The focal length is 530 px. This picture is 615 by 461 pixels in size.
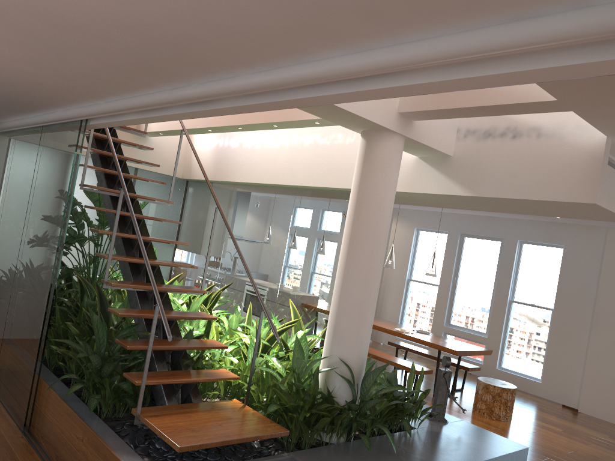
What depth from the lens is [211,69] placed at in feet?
7.36

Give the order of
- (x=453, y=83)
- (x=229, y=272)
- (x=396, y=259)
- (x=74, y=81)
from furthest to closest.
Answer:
(x=396, y=259)
(x=229, y=272)
(x=74, y=81)
(x=453, y=83)

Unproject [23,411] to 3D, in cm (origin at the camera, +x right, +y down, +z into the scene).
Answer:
(-205, 131, 386)

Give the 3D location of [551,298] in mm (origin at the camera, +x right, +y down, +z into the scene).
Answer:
(3796, 1060, 8282)

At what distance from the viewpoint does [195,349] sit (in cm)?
369

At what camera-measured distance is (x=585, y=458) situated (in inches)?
217

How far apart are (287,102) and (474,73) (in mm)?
904

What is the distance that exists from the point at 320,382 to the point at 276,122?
7.49 feet

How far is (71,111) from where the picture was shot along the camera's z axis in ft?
12.2

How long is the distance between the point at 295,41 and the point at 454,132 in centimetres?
277

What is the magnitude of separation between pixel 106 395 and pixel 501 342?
694cm

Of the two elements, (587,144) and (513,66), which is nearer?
(513,66)

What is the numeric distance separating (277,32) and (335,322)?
248cm

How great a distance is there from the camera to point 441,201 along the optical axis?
15.6 ft

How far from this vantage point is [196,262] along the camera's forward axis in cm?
709

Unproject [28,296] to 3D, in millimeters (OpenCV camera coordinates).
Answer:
(-2176, 518, 4155)

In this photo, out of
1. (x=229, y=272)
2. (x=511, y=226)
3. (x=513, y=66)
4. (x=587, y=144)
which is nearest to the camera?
(x=513, y=66)

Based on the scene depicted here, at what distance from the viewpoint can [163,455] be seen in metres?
3.04

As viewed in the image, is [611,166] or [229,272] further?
[229,272]

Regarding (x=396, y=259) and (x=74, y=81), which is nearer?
(x=74, y=81)

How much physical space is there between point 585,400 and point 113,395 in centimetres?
672

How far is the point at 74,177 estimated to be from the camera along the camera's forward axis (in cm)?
389

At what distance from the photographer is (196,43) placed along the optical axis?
1.95 meters
